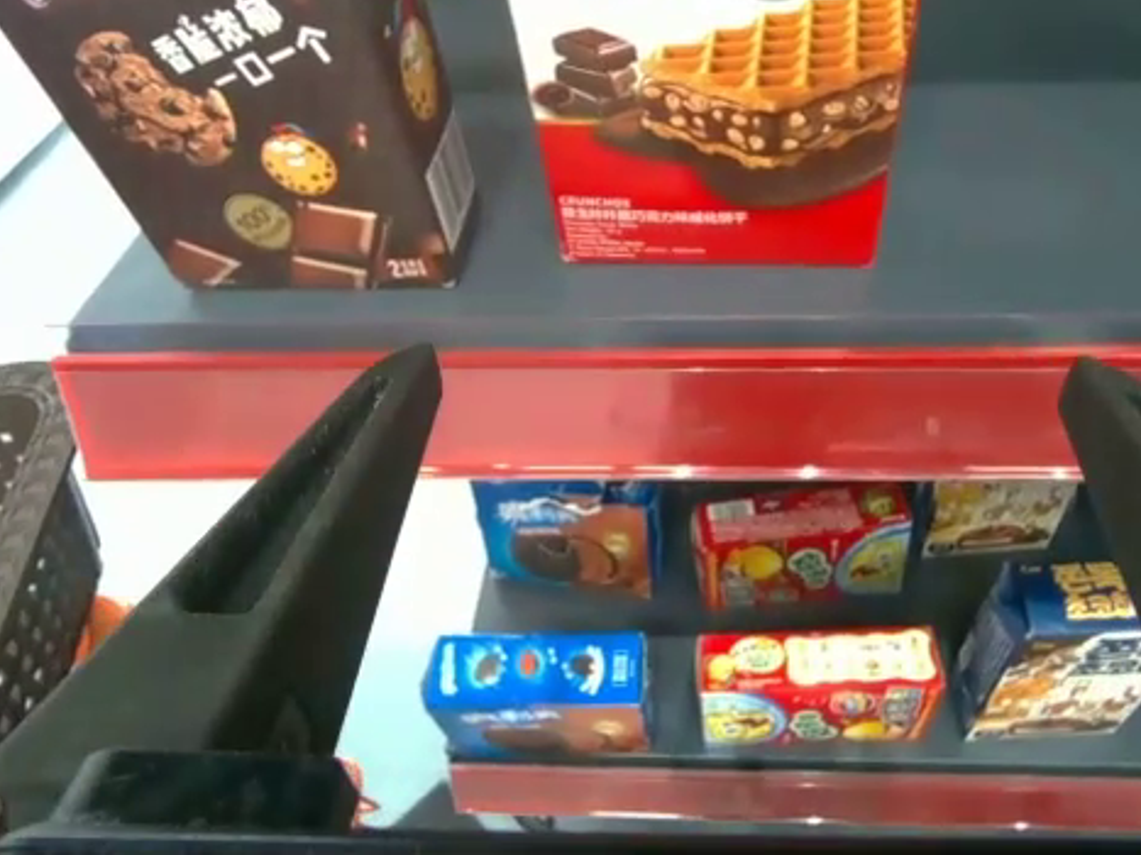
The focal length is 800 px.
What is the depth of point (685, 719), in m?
0.51
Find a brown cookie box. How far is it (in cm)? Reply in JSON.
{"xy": [250, 86], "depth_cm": 18.6}
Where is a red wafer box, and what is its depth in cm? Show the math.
Location: (792, 685)
Endpoints: (700, 691), (944, 682)
Size in the image = √((944 - 700)² + (691 - 682)²) = 244 px
Physical size ≈ 14.1 cm
Distance = focal length · physical size / size in the image = 800 · 14.1 / 244 = 46.2 cm
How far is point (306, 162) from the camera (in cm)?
20.2
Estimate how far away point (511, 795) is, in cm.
51.5
